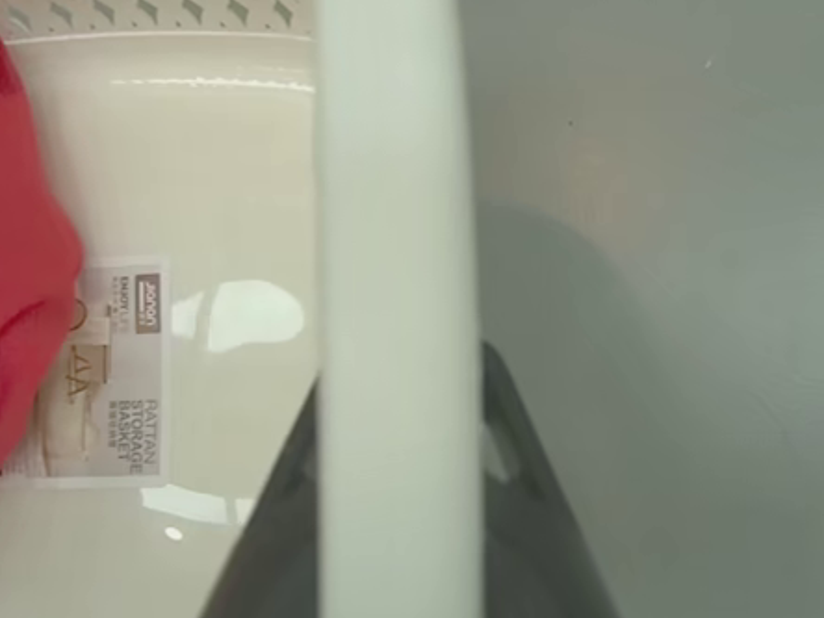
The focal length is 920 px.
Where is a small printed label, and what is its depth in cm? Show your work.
Pixel: (99, 425)
Endpoints: (86, 268), (86, 485)
Apparent size = 485 - 268 = 217 px
Actual size ≈ 5.6 cm
Distance = focal length * actual size / apparent size = 920 * 5.6 / 217 = 23.7 cm
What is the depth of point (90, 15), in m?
0.23
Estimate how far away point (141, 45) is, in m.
0.24
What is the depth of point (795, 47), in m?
0.20
